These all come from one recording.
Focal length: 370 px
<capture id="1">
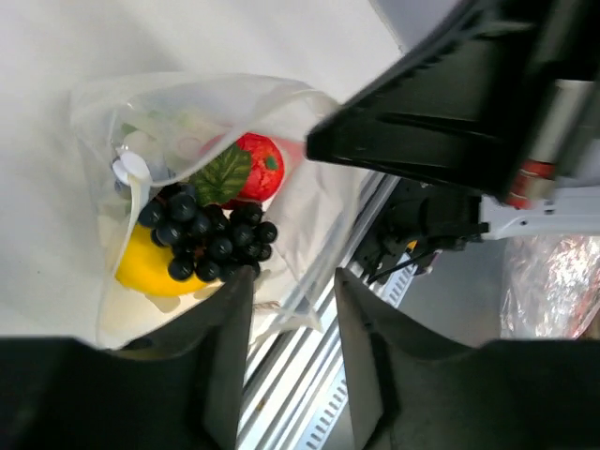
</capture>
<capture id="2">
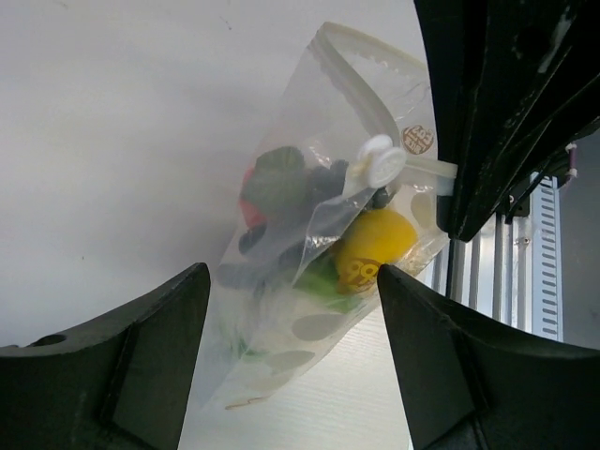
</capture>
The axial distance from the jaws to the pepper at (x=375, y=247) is 6 mm.
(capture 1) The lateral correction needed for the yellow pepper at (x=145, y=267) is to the left.
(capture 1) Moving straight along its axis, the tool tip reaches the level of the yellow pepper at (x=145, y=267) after 61 mm.
